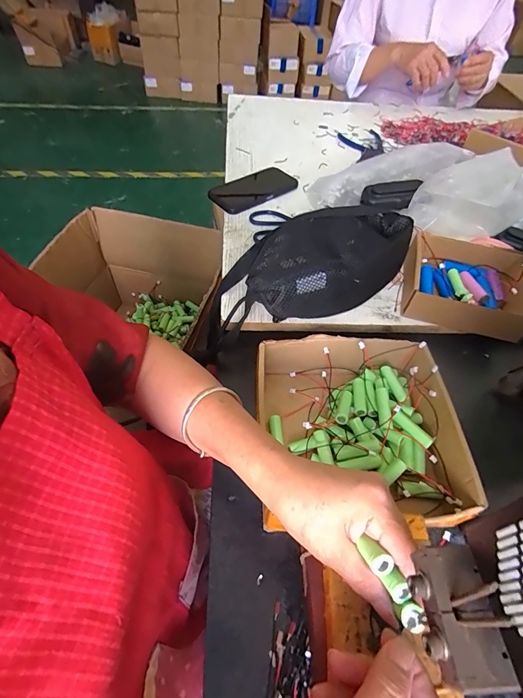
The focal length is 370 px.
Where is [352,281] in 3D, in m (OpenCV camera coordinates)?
(0.120, -0.088, 0.480)

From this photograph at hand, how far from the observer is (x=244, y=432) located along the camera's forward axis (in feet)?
0.933

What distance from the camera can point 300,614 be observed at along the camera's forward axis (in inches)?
12.78

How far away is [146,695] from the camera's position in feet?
1.014

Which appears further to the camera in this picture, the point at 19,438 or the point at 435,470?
the point at 435,470

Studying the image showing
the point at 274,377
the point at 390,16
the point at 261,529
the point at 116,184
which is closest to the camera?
the point at 261,529

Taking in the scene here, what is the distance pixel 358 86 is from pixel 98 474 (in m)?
1.265

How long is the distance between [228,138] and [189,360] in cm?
70.1

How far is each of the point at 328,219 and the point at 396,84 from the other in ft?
3.097

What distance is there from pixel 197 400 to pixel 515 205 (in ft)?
1.978

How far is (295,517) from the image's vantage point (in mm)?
240

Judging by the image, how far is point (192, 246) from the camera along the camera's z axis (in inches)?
28.99

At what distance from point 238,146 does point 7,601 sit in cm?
86.4

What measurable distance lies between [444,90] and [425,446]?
1168 mm

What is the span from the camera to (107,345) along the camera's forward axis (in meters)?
0.310

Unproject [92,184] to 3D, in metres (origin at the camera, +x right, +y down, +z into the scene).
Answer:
(-1.059, -1.028, 2.292)

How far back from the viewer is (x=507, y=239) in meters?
0.630

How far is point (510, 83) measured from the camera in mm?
1228

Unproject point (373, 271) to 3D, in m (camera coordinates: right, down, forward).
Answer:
(0.150, -0.103, 0.490)

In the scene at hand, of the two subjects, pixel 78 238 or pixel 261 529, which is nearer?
pixel 261 529

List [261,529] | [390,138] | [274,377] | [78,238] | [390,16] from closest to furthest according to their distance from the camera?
[261,529]
[274,377]
[78,238]
[390,138]
[390,16]

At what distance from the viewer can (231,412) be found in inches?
11.92

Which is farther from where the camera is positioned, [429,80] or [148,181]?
[148,181]
